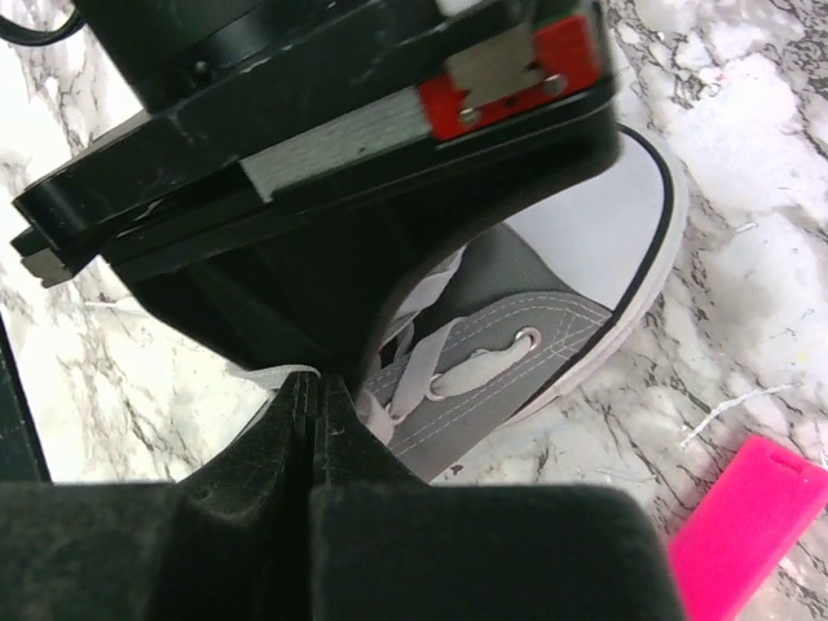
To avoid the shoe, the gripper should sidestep left.
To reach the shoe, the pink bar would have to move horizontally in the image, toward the left.
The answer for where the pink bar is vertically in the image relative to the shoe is down.
